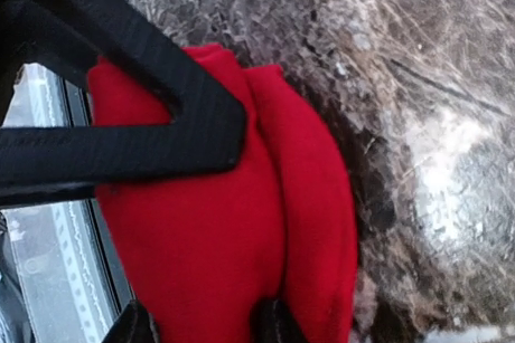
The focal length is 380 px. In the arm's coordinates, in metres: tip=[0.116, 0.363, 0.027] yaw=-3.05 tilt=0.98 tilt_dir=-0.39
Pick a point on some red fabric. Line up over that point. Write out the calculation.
Red fabric: pixel (209, 245)
Where the gripper would land: (207, 320)
Error right in the image ≈ 0.006 m
Error up in the image ≈ 0.021 m
Image right, in the arm's axes = (cos(yaw), sin(yaw)) = (cos(-3.05), sin(-3.05)) = (-0.996, -0.091)
Image up, in the arm's axes = (-sin(yaw), cos(yaw)) = (0.091, -0.996)
Move = error right × image right + error up × image up = 0.006 × (-0.996, -0.091) + 0.021 × (0.091, -0.996) = (-0.004, -0.021) m
Target = tip + move = (0.116, 0.363) + (-0.004, -0.021) = (0.112, 0.342) m
Distance to move = √((-0.004)² + (-0.021)²) = 0.021 m
Lined up before the move (within 0.02 m)? 0.021 ≥ 0.02, so no
